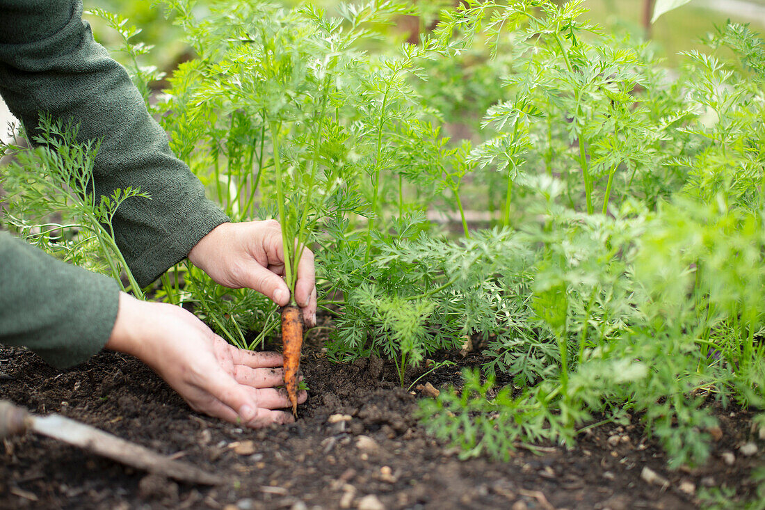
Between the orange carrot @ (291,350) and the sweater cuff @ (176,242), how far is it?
Around 15.7 cm

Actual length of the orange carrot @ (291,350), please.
Around 9.4 cm

